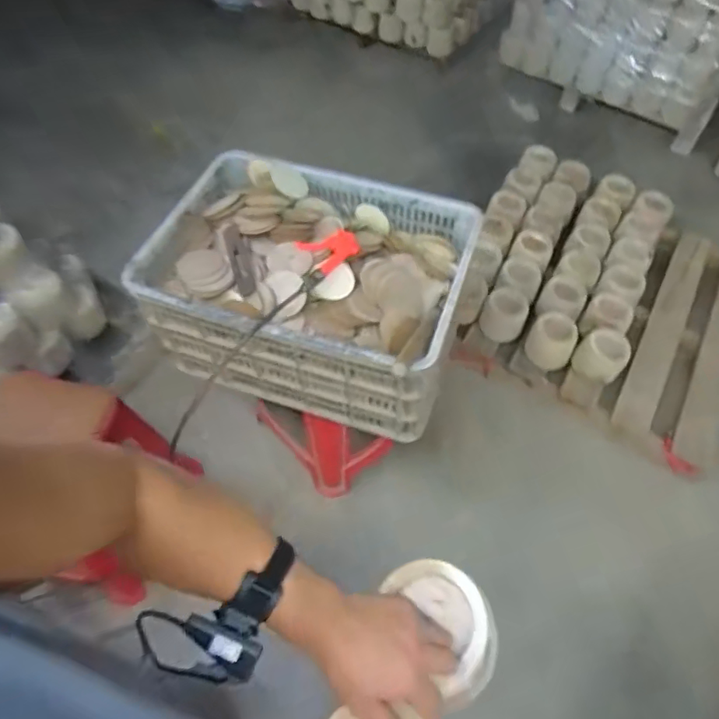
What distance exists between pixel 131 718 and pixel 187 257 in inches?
33.75

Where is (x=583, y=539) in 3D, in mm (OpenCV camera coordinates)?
(606, 482, 1479)

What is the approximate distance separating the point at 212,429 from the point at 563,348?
1.004 metres

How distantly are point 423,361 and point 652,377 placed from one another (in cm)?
97.8

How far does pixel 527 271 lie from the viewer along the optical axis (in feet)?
5.171

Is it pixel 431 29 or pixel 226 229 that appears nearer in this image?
pixel 226 229

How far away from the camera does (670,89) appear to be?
6.474 ft

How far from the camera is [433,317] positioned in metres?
0.998

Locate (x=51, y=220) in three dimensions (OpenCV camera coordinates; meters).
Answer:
(-1.144, -0.524, 2.053)

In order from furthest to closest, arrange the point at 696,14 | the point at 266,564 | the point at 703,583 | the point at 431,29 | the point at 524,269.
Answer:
the point at 431,29, the point at 696,14, the point at 524,269, the point at 703,583, the point at 266,564

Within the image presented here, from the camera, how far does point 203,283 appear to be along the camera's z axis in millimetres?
1009

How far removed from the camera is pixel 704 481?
1356mm

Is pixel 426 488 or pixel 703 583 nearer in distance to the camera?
pixel 703 583

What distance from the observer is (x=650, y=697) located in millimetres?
1253

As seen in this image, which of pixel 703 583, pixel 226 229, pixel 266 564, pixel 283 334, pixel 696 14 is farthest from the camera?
pixel 696 14

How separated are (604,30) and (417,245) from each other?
1.662 m

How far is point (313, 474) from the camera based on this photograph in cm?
152.7

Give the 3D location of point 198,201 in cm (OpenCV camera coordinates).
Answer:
(-32.9, -32.6, 111.0)

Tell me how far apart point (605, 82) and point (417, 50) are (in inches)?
35.85

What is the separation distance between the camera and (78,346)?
1.589 meters

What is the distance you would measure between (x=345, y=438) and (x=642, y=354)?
90.3cm

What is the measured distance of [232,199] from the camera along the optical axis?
1.108 meters

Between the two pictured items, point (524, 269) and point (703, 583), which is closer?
point (703, 583)
